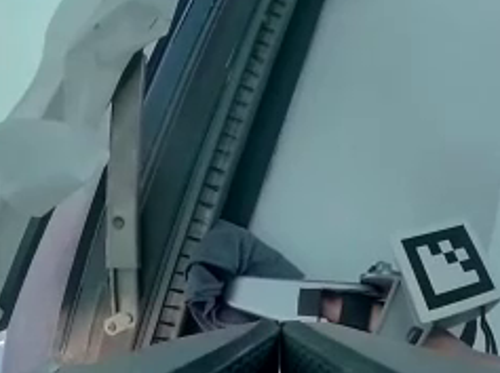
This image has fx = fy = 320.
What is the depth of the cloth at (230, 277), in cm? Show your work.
True span ≈ 7.9 cm
Edge pixels: (193, 315), (263, 245)
Span in the image = √((263 - 193)² + (315 - 245)²) = 99 px
Depth = focal length · true span / span in the image = 320 · 7.9 / 99 = 25.5 cm
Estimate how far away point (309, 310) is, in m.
0.203
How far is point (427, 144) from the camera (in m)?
0.318
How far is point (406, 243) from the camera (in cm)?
20.5
